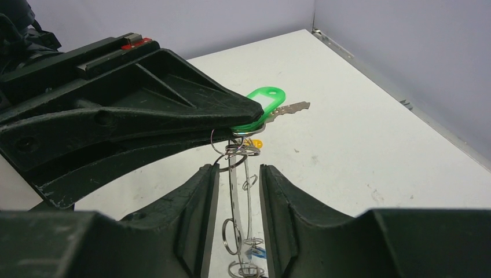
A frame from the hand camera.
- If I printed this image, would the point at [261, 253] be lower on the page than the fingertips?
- yes
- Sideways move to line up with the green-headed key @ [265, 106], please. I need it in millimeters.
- right 16 mm
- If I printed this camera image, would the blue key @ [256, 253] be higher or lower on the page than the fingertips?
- lower
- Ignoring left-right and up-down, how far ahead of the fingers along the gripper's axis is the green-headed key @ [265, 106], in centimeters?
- 2.8 cm
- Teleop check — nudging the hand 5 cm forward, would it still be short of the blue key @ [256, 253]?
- no
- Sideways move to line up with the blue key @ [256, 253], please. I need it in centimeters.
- right 2.1 cm
